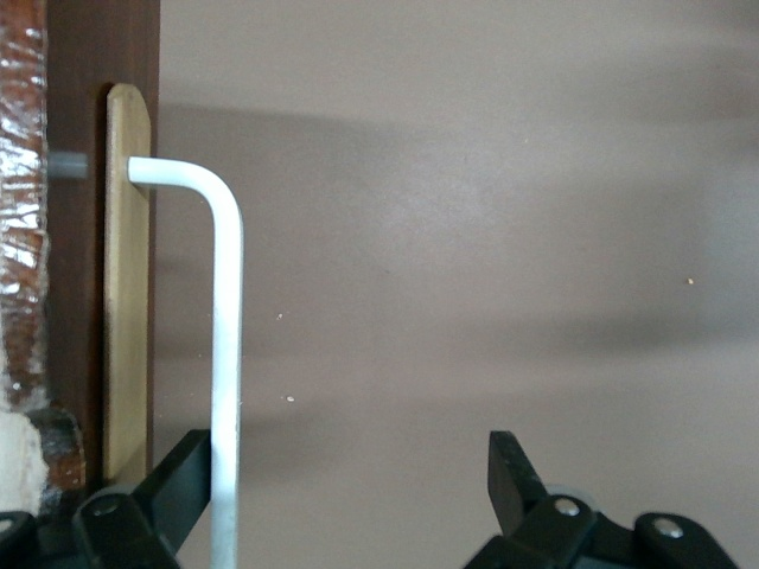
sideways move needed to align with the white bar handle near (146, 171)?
left: 5.9 cm
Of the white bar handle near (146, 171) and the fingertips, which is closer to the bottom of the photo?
the fingertips
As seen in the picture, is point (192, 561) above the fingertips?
no
